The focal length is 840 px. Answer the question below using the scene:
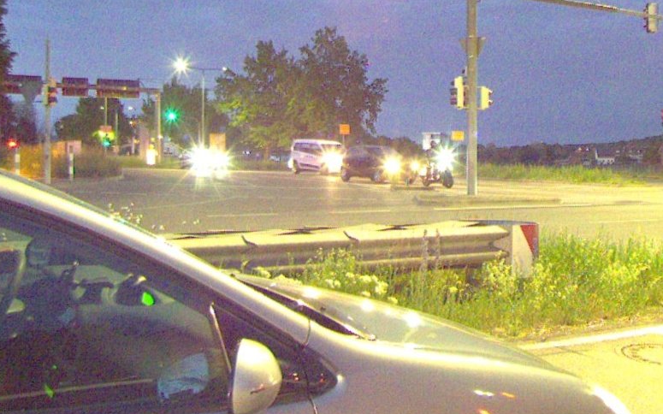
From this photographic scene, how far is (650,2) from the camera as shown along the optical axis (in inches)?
1117

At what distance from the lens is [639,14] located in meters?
27.4

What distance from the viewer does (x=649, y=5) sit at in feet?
92.3

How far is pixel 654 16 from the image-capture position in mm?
27818
